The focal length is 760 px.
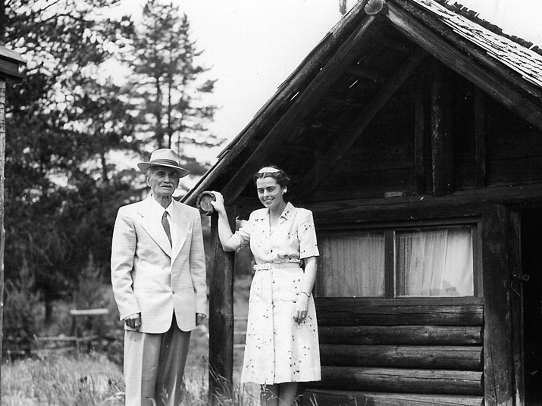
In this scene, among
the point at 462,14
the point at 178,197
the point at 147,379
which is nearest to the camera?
the point at 147,379

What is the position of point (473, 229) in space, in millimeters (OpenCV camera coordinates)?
(1876, 250, 7102)

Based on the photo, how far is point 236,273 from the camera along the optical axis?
100ft

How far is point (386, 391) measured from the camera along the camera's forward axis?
7.34 meters

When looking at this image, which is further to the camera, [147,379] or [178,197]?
[178,197]

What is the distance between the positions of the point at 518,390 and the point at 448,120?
2477 millimetres

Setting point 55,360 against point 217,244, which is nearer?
point 217,244

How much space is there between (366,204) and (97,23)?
14568 millimetres

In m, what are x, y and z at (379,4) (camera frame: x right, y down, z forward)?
(0.85, -1.56, 6.03)

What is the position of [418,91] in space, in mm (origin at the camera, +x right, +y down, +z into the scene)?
(1364, -1037, 7097)

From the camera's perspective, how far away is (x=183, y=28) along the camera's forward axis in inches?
1041

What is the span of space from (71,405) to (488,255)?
4.72m

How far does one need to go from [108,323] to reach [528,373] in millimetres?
19021

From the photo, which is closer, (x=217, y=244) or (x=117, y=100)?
(x=217, y=244)

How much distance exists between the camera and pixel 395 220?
747 cm

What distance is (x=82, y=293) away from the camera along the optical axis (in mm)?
24003

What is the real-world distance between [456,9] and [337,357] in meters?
4.24

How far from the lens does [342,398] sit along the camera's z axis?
7436mm

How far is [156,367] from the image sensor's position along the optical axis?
587 cm

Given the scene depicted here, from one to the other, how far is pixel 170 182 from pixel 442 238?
9.06 ft

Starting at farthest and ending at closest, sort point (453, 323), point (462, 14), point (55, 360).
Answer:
1. point (55, 360)
2. point (462, 14)
3. point (453, 323)

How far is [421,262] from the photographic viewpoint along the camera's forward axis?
7.38 metres

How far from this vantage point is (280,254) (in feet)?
20.7
